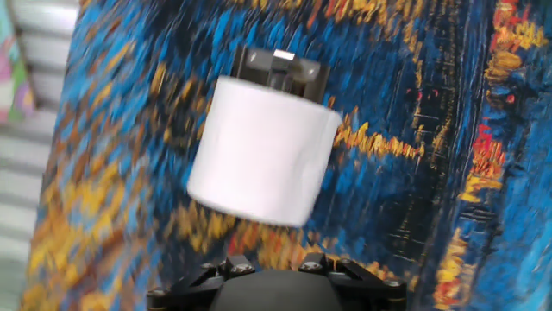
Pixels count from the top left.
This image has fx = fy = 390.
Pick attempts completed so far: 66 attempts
How much distance separates the camera from the spot at (479, 117)? [cm] No need to be exact. Number only. 41
Please report the distance between the lens and the spot at pixel (264, 150). [cm] No need to be exact. Number only. 32
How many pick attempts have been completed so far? 66 attempts
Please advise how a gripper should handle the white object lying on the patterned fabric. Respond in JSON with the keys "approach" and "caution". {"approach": "Align the fingers with opposite sides of the object and close them slowly.", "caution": "Use moderate force and avoid catching the fabric beneath it."}
Estimate the camera's range to the spot at (159, 174). [cm] No need to be exact. Number only. 44
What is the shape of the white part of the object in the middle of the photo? It appears roughly square with rounded edges.
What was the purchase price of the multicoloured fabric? Cannot be determined from the photo.
What's the depth of the spot at (78, 163) in this frame? [cm] No need to be exact. Number only. 44
